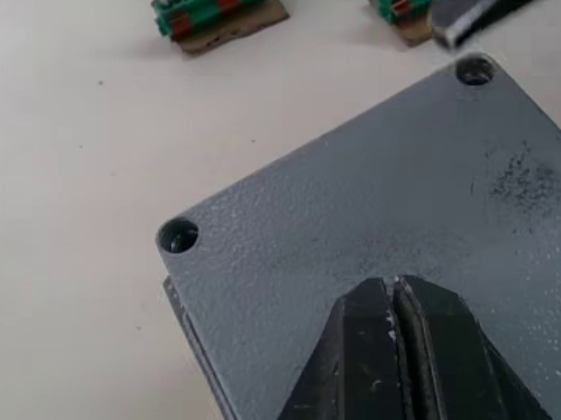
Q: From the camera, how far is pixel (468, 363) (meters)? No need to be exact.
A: Measured from the camera, pixel (468, 363) is 0.07 meters away.
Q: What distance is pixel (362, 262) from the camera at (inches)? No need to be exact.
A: Relative to the camera, pixel (362, 262) sits at a depth of 4 inches.
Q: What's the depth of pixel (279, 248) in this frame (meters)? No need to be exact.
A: Pixel (279, 248) has a depth from the camera of 0.12 meters.
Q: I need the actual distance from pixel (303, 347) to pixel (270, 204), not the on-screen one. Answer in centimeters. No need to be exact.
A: A straight line from pixel (303, 347) to pixel (270, 204) would be 3 centimeters long.
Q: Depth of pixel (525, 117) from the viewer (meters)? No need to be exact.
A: Seen from the camera, pixel (525, 117) lies at a depth of 0.12 meters.
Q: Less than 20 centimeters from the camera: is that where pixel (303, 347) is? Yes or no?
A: yes
